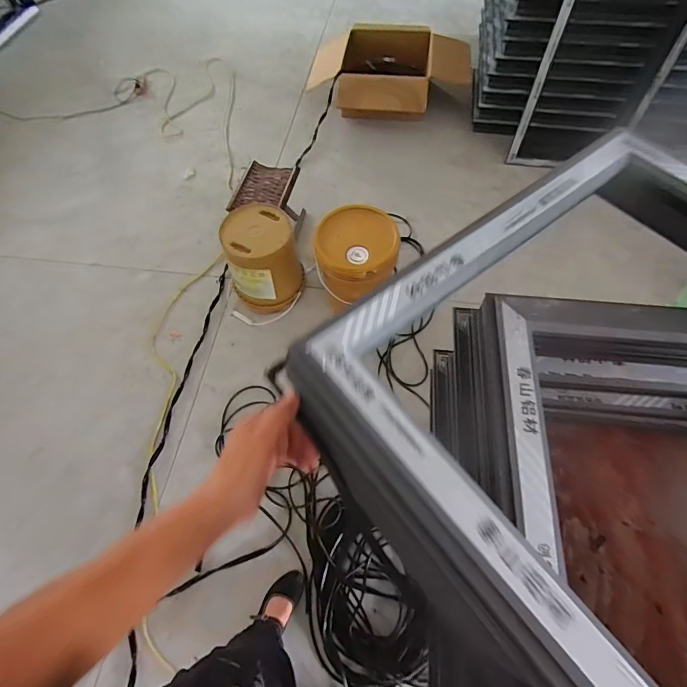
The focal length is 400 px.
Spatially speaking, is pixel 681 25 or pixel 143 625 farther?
pixel 681 25

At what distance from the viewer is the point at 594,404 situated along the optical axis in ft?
1.839

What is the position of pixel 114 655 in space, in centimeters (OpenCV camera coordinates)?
(-63.4, 86.2, 109.7)

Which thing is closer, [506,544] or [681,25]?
[506,544]

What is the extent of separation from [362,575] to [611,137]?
1244mm

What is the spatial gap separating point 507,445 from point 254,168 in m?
1.692

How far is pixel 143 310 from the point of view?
5.700ft

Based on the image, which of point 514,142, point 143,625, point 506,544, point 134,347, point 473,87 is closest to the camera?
point 506,544

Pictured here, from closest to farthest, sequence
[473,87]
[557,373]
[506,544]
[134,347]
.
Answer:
[506,544], [557,373], [134,347], [473,87]

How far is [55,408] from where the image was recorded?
1549 millimetres

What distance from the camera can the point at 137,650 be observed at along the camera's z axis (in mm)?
1126

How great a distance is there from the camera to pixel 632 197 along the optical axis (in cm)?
52.3

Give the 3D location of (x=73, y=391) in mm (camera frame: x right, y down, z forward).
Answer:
(-1084, 192, 1595)

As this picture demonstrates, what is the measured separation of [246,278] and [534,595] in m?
1.404

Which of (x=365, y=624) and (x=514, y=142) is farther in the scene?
(x=514, y=142)

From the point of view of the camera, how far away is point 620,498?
649 millimetres

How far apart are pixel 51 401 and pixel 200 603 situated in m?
0.959

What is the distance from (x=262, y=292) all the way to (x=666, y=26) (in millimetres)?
1917

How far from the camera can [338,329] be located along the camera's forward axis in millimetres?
355

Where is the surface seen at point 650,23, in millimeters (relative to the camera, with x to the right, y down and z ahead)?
(1233, -1284, 1593)

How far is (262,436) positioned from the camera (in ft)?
1.186

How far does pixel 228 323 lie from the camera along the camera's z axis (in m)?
1.691

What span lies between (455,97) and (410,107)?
0.240 metres
